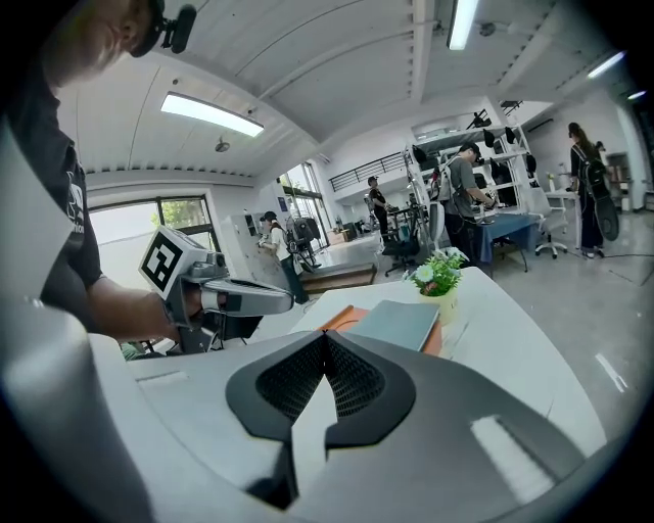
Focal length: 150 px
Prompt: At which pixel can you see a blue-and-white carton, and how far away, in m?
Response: not visible

Prompt: Could you estimate how far the notebook seen at 393,324 is from the camera?
Response: 0.29 metres

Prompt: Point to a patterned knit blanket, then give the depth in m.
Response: not in frame

